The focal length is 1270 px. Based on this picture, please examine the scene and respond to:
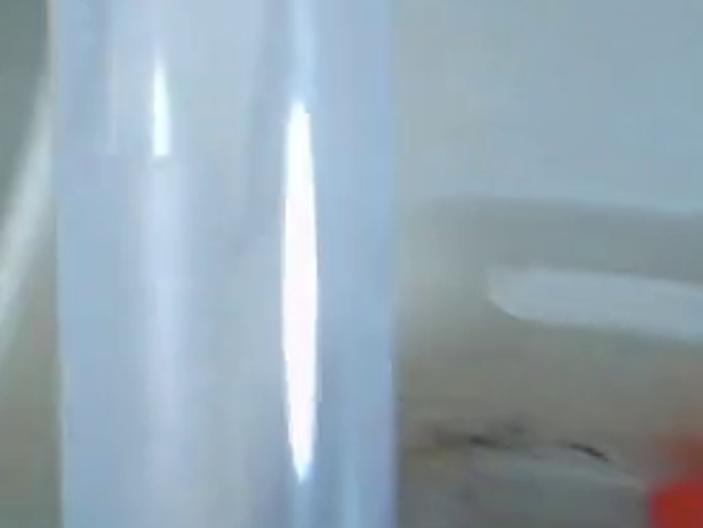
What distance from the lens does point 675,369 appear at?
0.825ft

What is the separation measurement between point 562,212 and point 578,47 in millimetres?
27

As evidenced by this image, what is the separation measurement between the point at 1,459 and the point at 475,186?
4.38 inches

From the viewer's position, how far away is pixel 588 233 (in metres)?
0.209

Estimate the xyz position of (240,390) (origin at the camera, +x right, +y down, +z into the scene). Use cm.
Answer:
(-0.8, 1.0, 9.5)

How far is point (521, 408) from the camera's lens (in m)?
0.298

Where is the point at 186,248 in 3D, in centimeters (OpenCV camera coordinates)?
(-1.3, -0.1, 9.6)

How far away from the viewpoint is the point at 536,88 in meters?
0.210

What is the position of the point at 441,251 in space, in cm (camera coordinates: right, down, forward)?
(1.6, -0.2, 22.3)

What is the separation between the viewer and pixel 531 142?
207 millimetres

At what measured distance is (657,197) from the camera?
199 millimetres

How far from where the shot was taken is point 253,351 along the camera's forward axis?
9.6 centimetres

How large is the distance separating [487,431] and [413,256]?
0.328 feet

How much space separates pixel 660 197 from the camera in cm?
19.9

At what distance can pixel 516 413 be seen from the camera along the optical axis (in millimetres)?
301
